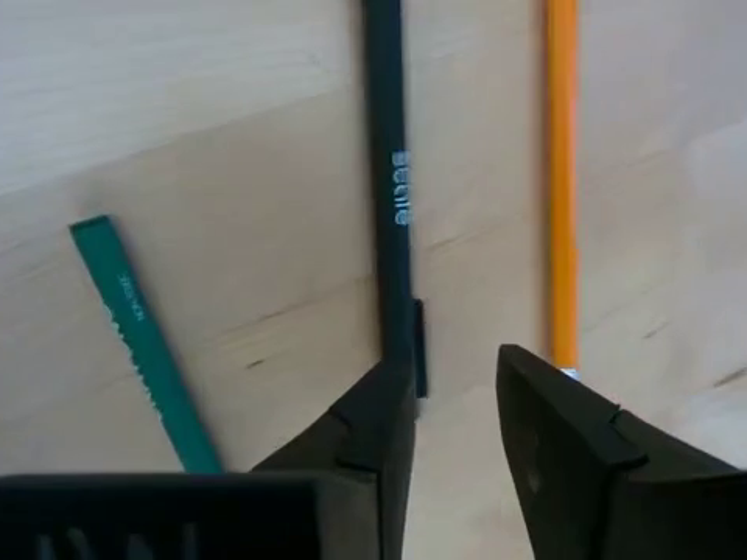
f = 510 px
Operator: Horizontally speaking, is the orange pencil @ x=562, y=171 between the black pen @ x=389, y=185 and the right edge of the image?
A) yes
B) no
Robot: A
Operator: To keep the green crayon @ x=145, y=336 in the shot while discarding one half, right or left, which half goes?
A) left
B) right
Robot: B
Operator: If crop_x is updated from the orange pencil @ x=562, y=171's center x to the green crayon @ x=145, y=336's center x, does the crop move toward the right or left?
A) left
B) right
Robot: A
